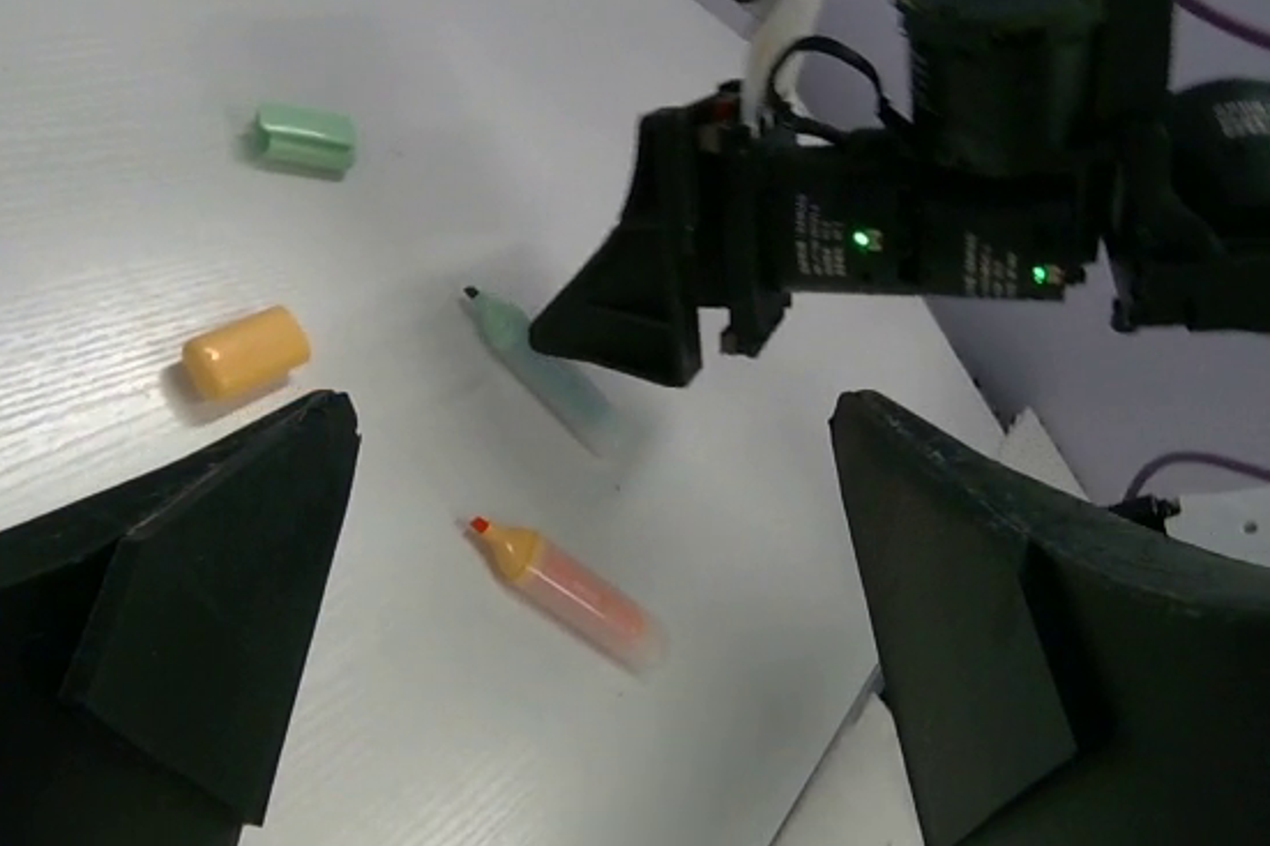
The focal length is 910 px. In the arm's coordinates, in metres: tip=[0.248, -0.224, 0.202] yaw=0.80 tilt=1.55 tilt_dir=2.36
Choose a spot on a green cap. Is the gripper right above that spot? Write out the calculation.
Green cap: pixel (310, 139)
Spot straight below the gripper: (191, 669)
Error right in the image ~ -0.017 m (measured in the arm's xy plane; from this camera angle, the point appears right of the landing spot)
Error up in the image ~ 0.203 m
Image right, in the arm's axes = (cos(yaw), sin(yaw)) = (cos(0.80), sin(0.80)) = (0.697, 0.717)
Image up, in the arm's axes = (-sin(yaw), cos(yaw)) = (-0.717, 0.697)
Move = error right * image right + error up * image up = -0.017 * (0.697, 0.717) + 0.203 * (-0.717, 0.697) = (-0.157, 0.129) m
Goal = tip + move = (0.248, -0.224) + (-0.157, 0.129) = (0.091, -0.095) m
Distance to move = sqrt((-0.157)**2 + 0.129**2) = 0.203 m
Lined up (within 0.02 m)? 0.203 >= 0.02, so no
